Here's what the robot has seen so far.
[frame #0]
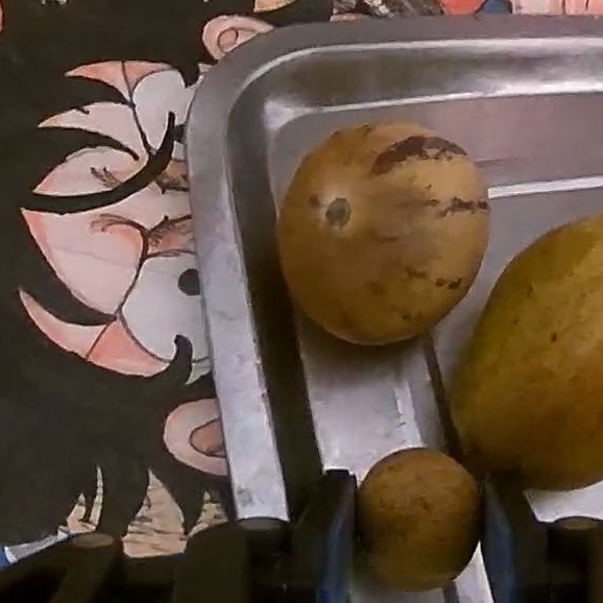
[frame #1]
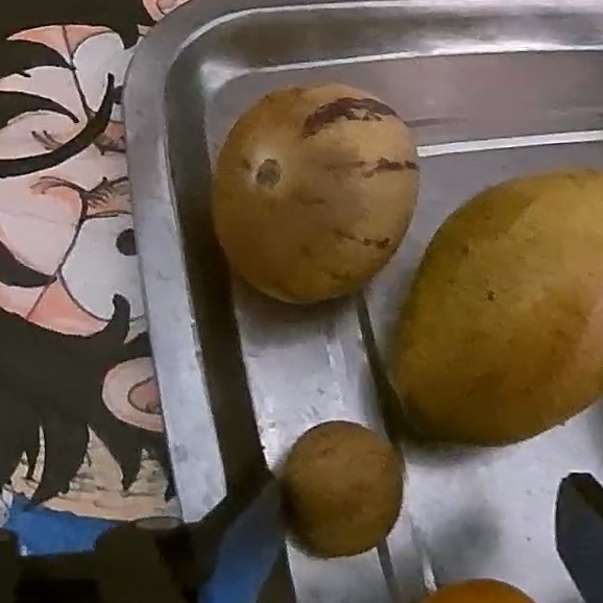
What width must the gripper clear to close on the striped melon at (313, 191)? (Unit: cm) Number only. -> 4.6
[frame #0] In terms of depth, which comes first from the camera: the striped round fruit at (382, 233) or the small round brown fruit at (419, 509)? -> small round brown fruit
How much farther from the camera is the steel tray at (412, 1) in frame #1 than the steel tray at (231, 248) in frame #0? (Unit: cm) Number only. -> 3.6
